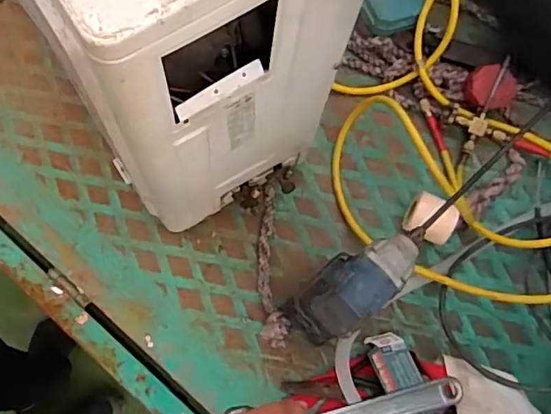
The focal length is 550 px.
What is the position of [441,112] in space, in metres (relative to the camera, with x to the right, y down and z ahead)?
(0.268, -0.154, 0.919)

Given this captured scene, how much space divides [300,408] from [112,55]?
408mm

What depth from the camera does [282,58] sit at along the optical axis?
0.482 meters

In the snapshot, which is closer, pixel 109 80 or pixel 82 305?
pixel 109 80

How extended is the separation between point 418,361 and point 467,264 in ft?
0.558

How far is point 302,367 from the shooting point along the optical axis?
80.9 cm

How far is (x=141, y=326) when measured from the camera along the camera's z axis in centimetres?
79.8

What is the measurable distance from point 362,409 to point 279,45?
0.390m

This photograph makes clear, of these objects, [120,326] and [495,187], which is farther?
[495,187]

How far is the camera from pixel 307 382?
803 millimetres

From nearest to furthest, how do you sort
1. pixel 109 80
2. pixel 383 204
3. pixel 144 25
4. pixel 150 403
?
pixel 144 25 → pixel 109 80 → pixel 150 403 → pixel 383 204

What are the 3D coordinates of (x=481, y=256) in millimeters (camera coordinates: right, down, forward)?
(313, 75, 880)

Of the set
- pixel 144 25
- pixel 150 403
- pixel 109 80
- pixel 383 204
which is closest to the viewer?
pixel 144 25

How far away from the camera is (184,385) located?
788 mm

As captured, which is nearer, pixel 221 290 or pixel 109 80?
pixel 109 80

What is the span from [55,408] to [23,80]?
77.7cm

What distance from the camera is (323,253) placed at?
0.840 metres

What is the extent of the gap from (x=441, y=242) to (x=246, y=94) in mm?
461

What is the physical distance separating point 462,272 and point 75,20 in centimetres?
70.8

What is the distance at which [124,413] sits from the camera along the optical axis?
4.145 ft

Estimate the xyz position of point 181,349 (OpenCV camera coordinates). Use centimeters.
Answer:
(-13.7, 20.7, 79.3)

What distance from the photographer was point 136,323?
2.625ft

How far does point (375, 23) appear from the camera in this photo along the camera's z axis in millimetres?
915
